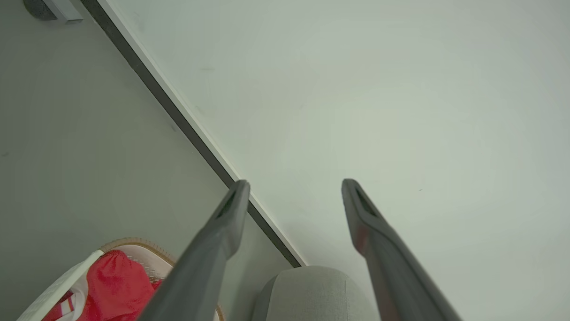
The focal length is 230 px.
- How far does point (x=389, y=45) lie from the point of view of this shot? Tell me briefly.
- 49.3 cm from the camera.
- Which of point (x=300, y=24) or point (x=510, y=291) is the shorter distance from the camera? Answer in a sentence.
- That would be point (x=300, y=24).
- Point (x=265, y=272) — depth? Tell me briefly.
- Approximately 83.2 cm.
- how far between point (x=53, y=185) and point (x=510, y=291)
Tell me briefly.
- 154.9 cm or so.
- Please tell me the depth of point (x=476, y=106) as seen from the camera. Answer in a sentence.
- It's 53.9 cm away.
